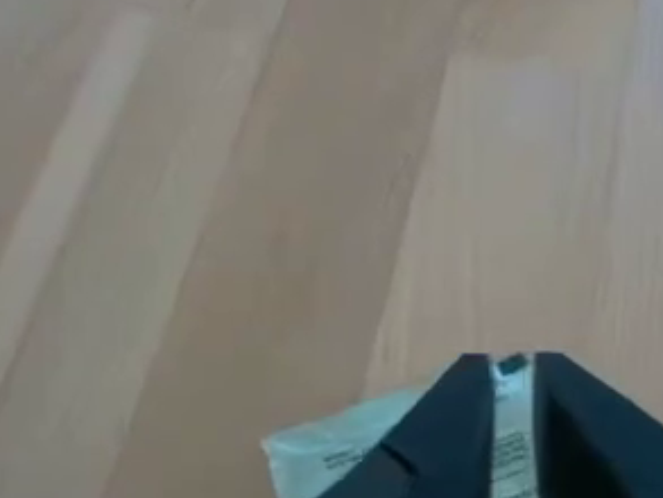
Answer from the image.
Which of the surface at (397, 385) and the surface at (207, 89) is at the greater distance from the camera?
The surface at (207, 89) is further away.
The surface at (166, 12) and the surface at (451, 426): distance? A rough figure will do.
Around 168 mm.
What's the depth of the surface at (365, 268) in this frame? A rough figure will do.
Its depth is about 172 mm.
